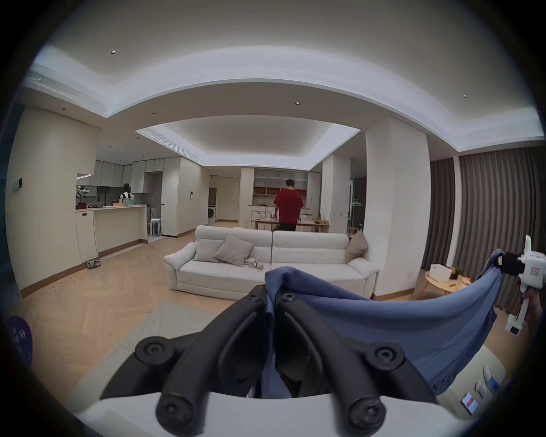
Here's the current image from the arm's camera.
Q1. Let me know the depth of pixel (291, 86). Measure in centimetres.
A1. Roughly 126.3 cm.

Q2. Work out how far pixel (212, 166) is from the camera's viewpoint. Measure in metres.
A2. Roughly 5.136 m.

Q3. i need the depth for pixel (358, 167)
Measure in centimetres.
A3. Roughly 408.9 cm.

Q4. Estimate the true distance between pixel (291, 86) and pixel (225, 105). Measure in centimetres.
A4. Roughly 86.0 cm.

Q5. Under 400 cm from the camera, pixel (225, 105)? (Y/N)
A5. Y.

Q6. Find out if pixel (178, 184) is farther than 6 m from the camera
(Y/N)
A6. N.

